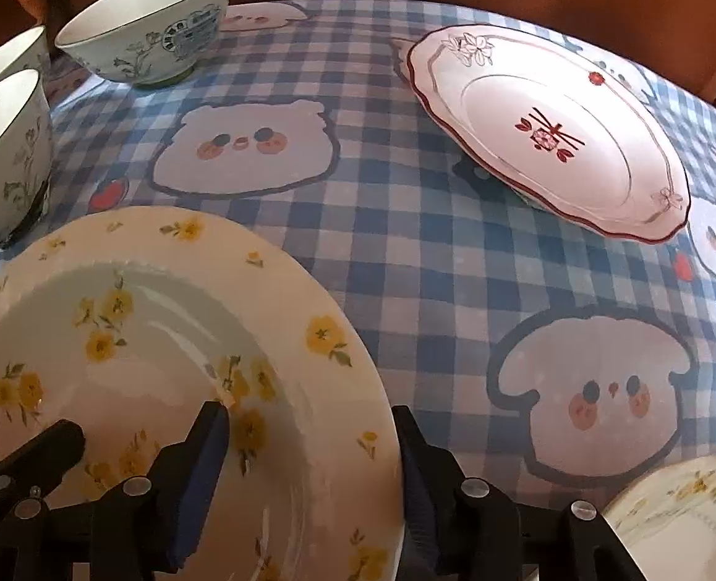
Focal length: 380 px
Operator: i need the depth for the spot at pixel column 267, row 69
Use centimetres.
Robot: about 22.1 cm
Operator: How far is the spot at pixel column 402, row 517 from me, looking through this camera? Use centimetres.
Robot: about 8.2 cm
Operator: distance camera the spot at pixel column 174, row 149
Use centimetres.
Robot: about 18.6 cm
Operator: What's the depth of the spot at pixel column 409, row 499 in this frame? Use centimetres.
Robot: about 8.3 cm
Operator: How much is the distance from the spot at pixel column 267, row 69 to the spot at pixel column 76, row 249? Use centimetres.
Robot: about 17.6 cm
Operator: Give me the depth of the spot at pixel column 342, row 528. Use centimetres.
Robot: about 8.0 cm
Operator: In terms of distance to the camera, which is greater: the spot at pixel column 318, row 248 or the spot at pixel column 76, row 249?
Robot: the spot at pixel column 318, row 248
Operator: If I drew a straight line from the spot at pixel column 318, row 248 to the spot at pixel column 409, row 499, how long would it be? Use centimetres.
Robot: about 10.6 cm
